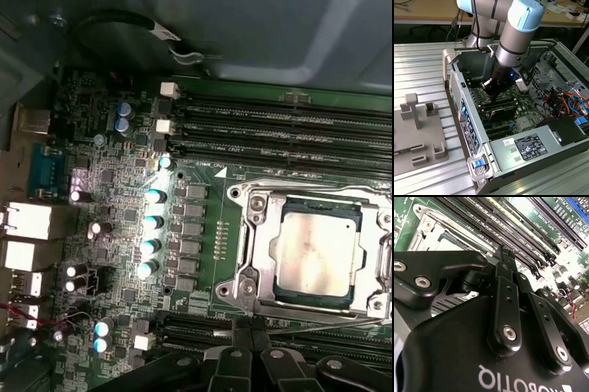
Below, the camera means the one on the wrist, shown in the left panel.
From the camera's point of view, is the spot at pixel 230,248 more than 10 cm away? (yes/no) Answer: yes
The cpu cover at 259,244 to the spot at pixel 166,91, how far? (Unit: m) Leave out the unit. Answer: 0.095
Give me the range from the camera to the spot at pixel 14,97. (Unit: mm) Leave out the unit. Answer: 147
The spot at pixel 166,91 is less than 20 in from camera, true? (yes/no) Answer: yes
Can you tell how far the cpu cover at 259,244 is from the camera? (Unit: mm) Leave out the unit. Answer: 174
